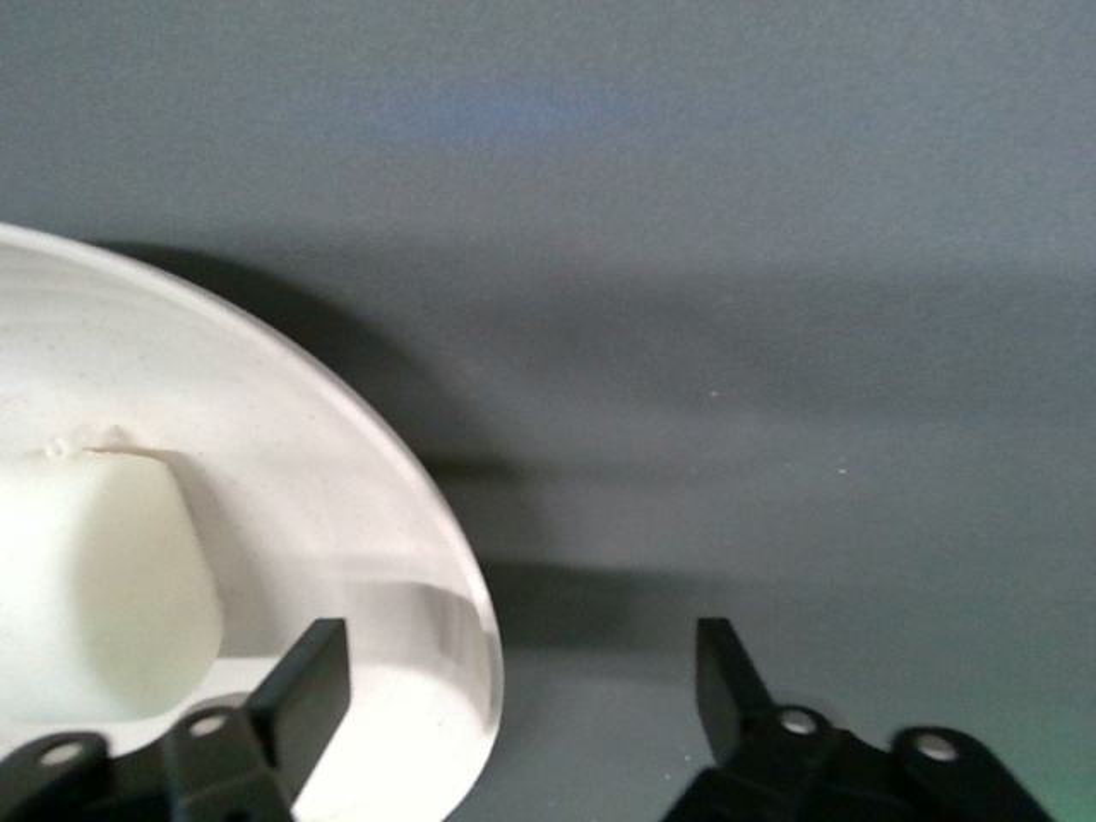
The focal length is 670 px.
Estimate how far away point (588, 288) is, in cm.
13.8
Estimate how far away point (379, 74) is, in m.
0.121
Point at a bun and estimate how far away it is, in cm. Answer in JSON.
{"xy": [105, 583], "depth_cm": 13.8}
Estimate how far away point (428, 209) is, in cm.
13.2
